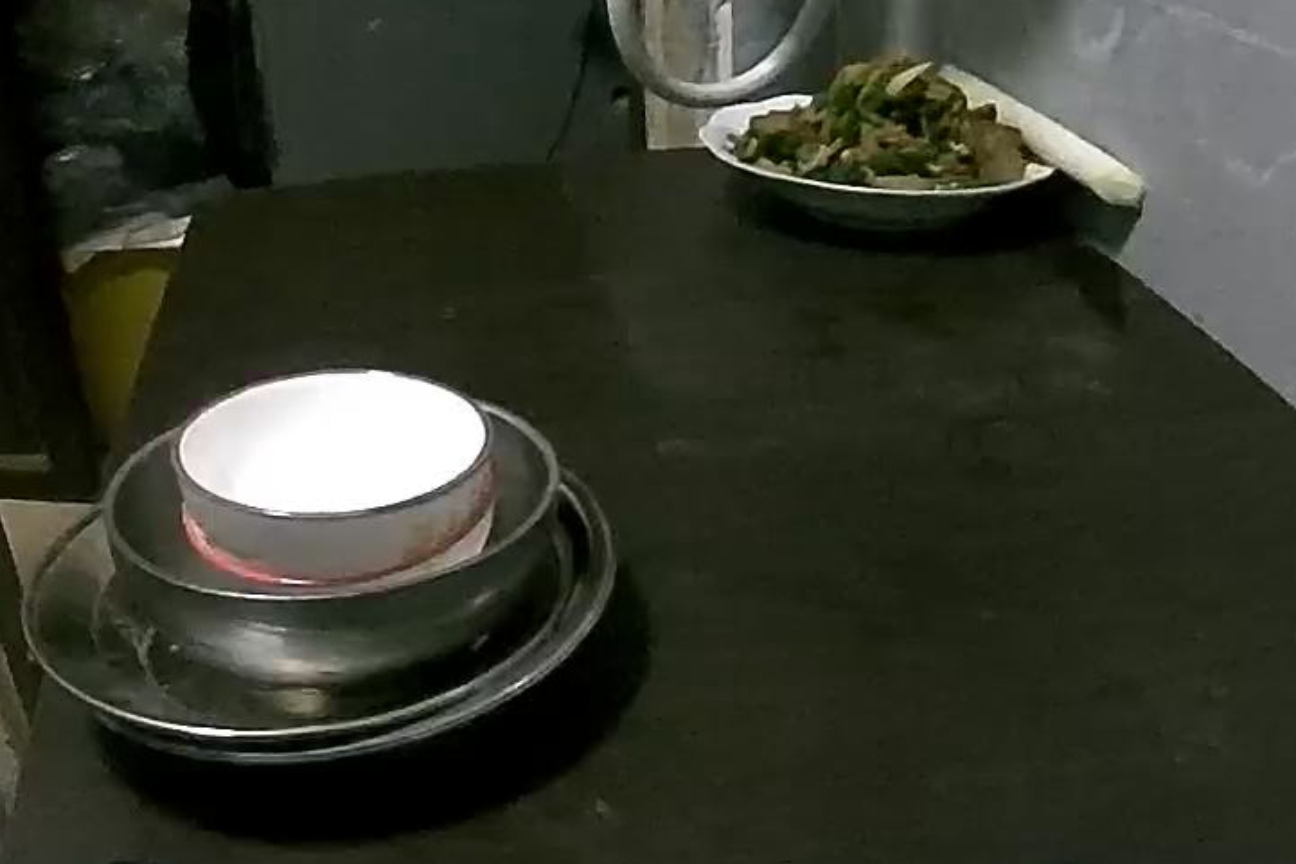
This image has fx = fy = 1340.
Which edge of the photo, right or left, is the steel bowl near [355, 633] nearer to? left
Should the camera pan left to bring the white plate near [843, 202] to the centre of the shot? no
